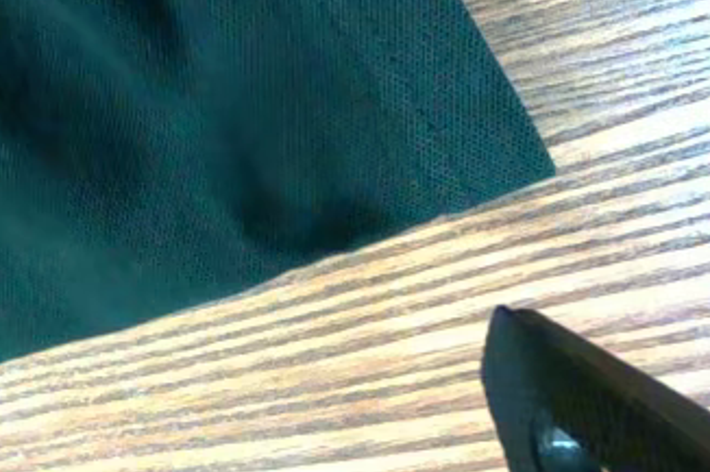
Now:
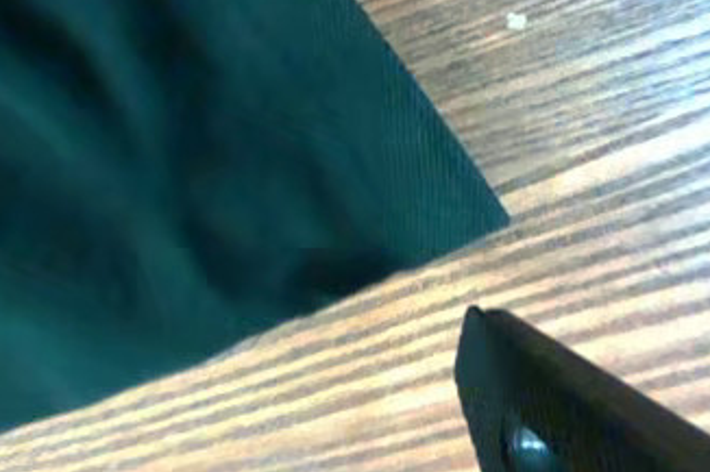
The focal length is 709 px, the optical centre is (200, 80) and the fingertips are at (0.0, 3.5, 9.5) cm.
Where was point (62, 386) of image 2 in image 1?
[99, 311]
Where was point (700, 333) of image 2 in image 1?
out of view
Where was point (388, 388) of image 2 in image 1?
[416, 328]
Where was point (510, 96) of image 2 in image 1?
[566, 52]
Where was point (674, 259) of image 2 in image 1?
[707, 219]
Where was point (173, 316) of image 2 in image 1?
[212, 250]
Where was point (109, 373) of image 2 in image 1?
[147, 301]
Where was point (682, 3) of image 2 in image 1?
out of view
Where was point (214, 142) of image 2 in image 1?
[273, 79]
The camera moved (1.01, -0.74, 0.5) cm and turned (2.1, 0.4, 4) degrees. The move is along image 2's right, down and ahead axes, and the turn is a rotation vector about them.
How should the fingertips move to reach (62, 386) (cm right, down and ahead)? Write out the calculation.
Same point in image 1: (99, 311)
Lens distortion: small
With the camera's turn undone = (99, 311) rotated by (-2.1, -0.4, -4) degrees = (110, 347)
Shift in x = 110 - 62 = 48 px
Pixels from centre = 110 - 200 = -90 px
Depth = (focal length * move right - pixels from centre * move ahead) / shift = (709 * 1.01 - (-90) * 0.5) / 48 = (716.09 - (-45)) / 48 = 761.09 / 48 = 15.9 cm
Right of the camera = (x - centre x) * depth / focal length = (62 - 200) * 15.9 / 709 = -3.1 cm
Down from the camera = (y - centre y) * depth / focal length = (386 - 80) * 15.9 / 709 = 6.9 cm
From the fingertips = (right, down, depth) - fingertips = (-3.1, 6.9, 15.9) - (0.0, 3.5, 9.5) = (-3.1, 3.4, 6.4) cm
Between the fingers? no
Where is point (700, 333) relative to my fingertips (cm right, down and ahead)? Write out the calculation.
Same point in image 1: out of view, so can't triangulate
Depth by eye ≈ 11.7 cm
Right of the camera ≈ 8.4 cm
Down from the camera ≈ 4.2 cm
From the fingertips = (right, down, depth) - fingertips = (8.4, 4.2, 11.7) - (0.0, 3.5, 9.5) = (8.4, 0.7, 2.2) cm
Between the fingers? no
